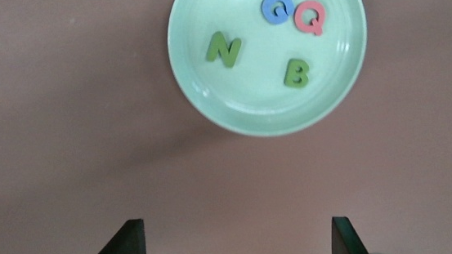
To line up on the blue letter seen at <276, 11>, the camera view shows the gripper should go up.
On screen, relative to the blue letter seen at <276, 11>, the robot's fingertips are lower.
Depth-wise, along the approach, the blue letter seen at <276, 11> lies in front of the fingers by 0.171 m.
